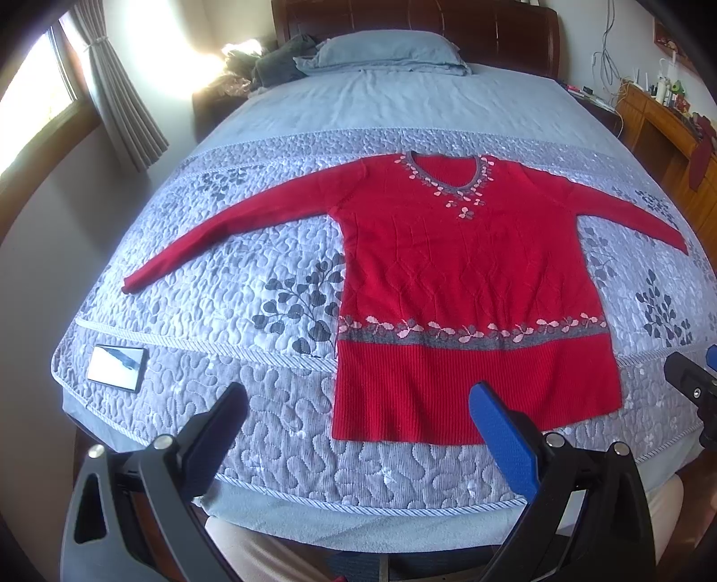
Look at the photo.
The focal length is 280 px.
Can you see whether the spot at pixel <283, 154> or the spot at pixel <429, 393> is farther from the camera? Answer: The spot at pixel <283, 154>.
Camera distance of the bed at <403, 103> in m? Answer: 0.713 metres.
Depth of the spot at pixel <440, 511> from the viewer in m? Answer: 0.211 metres.
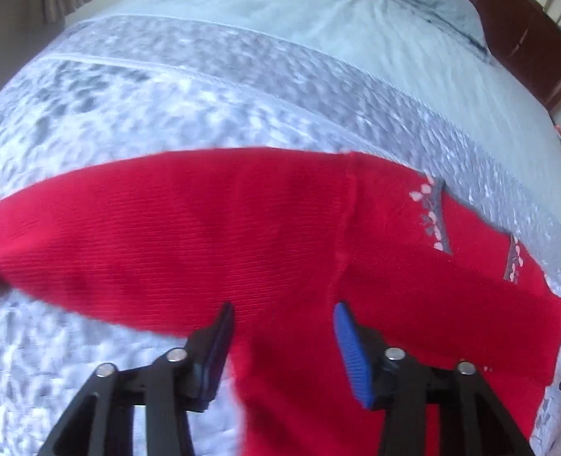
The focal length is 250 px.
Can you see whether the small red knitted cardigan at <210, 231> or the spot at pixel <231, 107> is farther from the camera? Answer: The spot at pixel <231, 107>.
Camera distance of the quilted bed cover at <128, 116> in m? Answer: 0.189 metres.
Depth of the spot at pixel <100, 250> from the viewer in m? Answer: 0.138 metres.
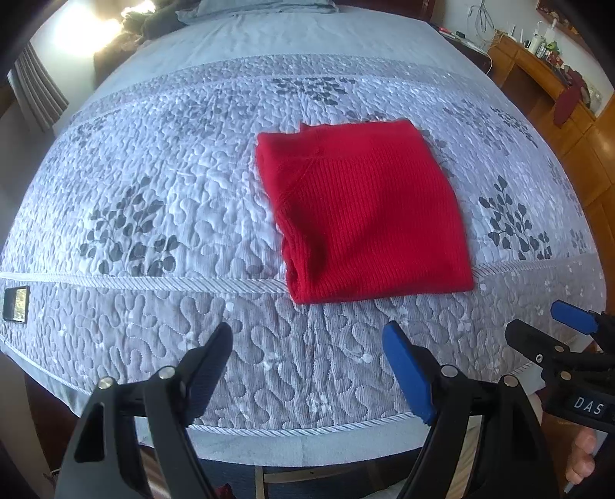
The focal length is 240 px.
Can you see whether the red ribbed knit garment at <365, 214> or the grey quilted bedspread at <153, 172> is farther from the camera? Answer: The grey quilted bedspread.
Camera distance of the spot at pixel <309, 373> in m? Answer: 0.207 metres.
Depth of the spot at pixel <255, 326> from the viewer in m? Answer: 0.218 metres.
